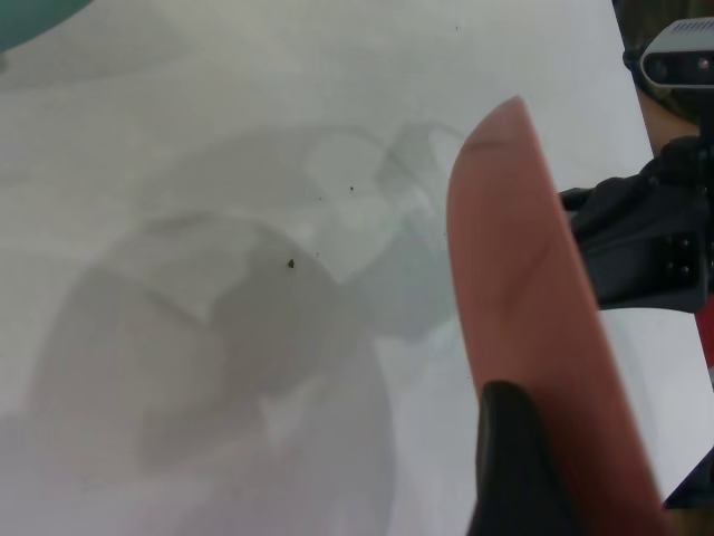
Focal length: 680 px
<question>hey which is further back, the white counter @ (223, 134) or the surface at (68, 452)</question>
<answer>That's the white counter @ (223, 134).</answer>
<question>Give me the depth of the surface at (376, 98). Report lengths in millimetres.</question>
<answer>419 millimetres, roughly.</answer>
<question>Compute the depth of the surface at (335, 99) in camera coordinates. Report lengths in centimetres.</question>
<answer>The camera is 39.4 centimetres from the surface at (335, 99).</answer>
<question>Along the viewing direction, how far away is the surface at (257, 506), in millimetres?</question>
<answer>That's 309 millimetres.</answer>
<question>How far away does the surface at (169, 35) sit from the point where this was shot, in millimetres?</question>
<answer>I'd estimate 325 millimetres.</answer>
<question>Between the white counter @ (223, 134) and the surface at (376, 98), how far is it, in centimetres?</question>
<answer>I'd say 11.9 centimetres.</answer>
